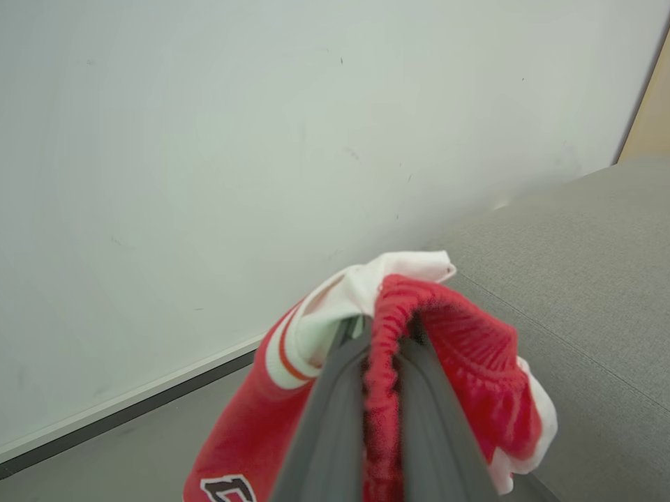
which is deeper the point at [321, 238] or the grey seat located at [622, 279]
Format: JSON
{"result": "point at [321, 238]"}
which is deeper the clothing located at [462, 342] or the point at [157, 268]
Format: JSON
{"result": "point at [157, 268]"}
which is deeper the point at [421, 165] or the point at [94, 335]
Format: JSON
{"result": "point at [421, 165]"}
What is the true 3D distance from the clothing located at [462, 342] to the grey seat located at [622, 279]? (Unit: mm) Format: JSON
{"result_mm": 513}
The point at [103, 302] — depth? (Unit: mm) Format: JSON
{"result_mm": 586}
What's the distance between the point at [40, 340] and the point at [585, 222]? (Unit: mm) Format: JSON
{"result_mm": 936}
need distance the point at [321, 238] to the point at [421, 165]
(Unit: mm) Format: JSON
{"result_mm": 305}
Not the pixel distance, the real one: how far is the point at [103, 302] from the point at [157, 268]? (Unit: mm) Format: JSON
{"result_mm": 97}
